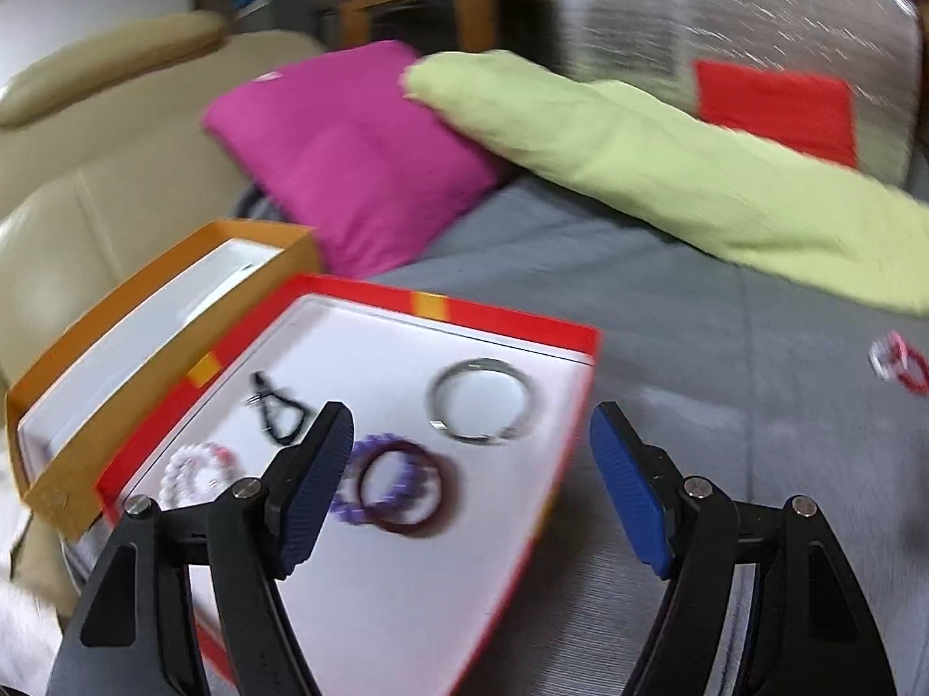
What depth would a depth sensor at the camera report for the magenta cushion seen at <352, 150>, in cm? Answer in JSON. Answer: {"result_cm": 40.2}
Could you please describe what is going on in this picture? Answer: A black gripper with blue pads is held over a grey fabric surface, where an open box lid or tray holds several bracelets and bands. Another shallow box rests beside it, next to a beige padded seat. Brightly coloured cushions and a pale green length of fabric or bolster lie further back.
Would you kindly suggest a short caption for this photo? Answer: A gripper reaches towards a collection of bracelets on a grey-covered seat.
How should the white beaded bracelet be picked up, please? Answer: Gently, without pulling on the beads.
Judging by the image, how wide do you think the silver cuff seen at <482, 401> is, in cm? Answer in JSON. Answer: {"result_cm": 6.4}
